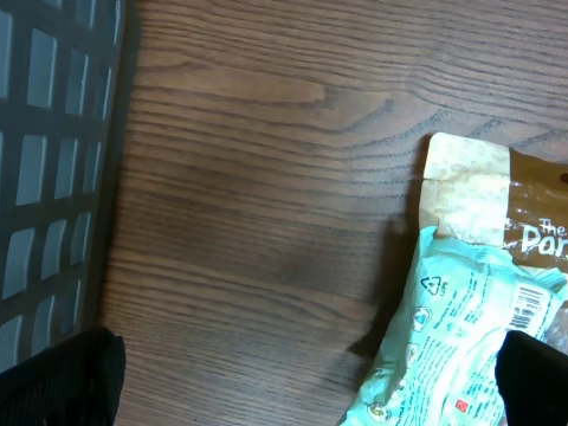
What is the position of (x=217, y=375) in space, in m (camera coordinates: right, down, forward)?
(-0.043, 0.106, 0.252)

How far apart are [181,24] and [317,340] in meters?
0.209

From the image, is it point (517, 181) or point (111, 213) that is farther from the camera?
point (111, 213)

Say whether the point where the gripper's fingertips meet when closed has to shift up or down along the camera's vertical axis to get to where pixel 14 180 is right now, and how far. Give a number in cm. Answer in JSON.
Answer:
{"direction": "up", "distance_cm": 4.6}

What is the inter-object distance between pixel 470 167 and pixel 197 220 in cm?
16.2

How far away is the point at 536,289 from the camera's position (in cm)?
17.8

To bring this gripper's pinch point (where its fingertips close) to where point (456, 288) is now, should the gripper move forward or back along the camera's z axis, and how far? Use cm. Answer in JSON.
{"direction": "forward", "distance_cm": 8.0}

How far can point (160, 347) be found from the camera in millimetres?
254

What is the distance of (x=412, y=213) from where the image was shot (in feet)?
0.742

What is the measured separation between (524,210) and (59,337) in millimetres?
247

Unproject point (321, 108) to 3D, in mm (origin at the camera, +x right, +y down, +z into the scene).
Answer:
(22, -62, 226)

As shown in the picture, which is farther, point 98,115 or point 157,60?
point 157,60

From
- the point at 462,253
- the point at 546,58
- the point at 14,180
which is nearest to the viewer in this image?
the point at 14,180

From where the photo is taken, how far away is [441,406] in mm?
193

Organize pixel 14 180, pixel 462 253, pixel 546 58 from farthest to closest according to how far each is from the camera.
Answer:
pixel 546 58
pixel 462 253
pixel 14 180

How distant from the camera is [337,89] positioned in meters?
0.224

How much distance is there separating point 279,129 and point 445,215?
4.18 inches

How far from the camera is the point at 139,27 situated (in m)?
0.232

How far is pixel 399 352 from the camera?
0.189m

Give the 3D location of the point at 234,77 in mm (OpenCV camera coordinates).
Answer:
(-29, -81, 230)

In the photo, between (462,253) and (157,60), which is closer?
(462,253)

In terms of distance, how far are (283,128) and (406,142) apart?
2.87 inches

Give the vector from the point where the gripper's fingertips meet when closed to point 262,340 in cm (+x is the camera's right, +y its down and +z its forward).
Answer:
(-1.7, 4.7, 15.1)

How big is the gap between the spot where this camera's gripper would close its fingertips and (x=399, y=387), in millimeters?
115

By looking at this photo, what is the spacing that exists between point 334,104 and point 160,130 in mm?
107

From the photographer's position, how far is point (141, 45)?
0.235 meters

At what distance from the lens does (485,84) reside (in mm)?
213
